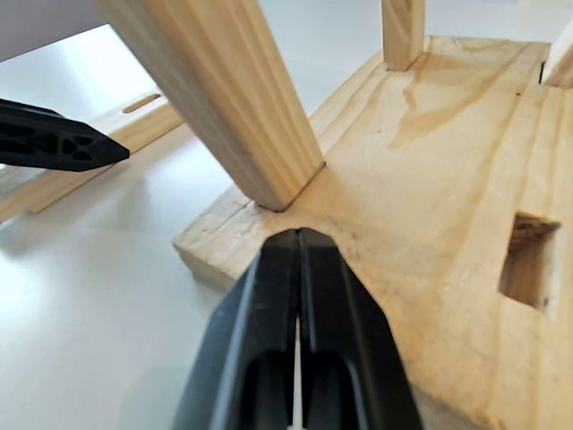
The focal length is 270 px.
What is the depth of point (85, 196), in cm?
18.4
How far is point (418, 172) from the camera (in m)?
0.12
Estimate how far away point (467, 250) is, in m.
0.09
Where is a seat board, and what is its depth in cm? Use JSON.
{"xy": [430, 188], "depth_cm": 11.1}
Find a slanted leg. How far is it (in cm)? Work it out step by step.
Location: (225, 90)
Edges: (179, 112), (273, 39)
Apparent size = √((273 − 179)² + (112 − 39)²) = 119 px
Real size ≈ 4.1 cm
Depth = focal length × real size / apparent size = 270 × 4.1 / 119 = 9.3 cm
